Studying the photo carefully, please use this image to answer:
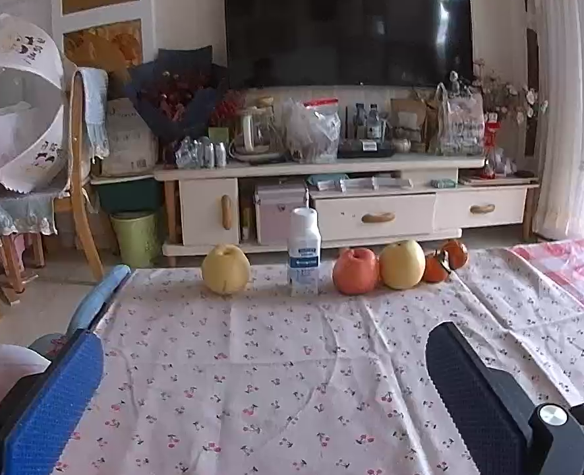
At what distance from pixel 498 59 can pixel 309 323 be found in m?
1.97

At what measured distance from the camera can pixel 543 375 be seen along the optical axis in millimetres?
417

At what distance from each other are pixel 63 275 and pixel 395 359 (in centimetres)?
167.9

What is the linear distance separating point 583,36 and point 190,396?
2110 mm

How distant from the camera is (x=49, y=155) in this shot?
1.31 m

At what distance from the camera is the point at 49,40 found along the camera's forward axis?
1189 millimetres

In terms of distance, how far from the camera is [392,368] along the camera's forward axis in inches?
18.63

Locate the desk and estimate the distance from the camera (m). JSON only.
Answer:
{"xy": [270, 446], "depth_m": 0.363}

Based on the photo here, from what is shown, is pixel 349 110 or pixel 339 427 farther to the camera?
pixel 349 110

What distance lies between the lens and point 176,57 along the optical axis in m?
1.65

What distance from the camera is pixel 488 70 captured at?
6.002ft

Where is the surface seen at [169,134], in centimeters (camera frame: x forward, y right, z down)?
(160.3, -51.3, -42.9)

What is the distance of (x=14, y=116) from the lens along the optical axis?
4.162 ft

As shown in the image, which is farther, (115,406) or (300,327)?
(300,327)

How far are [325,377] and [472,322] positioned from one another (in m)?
0.25

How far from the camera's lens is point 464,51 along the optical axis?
5.767 feet

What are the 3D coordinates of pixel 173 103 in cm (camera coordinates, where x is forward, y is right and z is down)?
(153.7, -47.9, -54.3)

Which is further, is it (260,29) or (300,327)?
(260,29)
